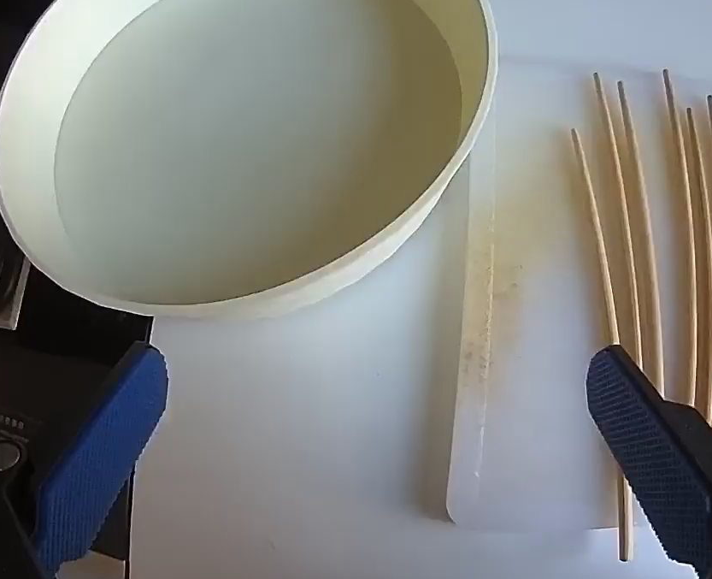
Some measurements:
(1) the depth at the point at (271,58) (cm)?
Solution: 29.8 centimeters
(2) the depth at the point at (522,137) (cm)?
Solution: 28.1 centimeters
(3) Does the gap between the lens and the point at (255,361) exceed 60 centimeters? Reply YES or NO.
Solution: NO
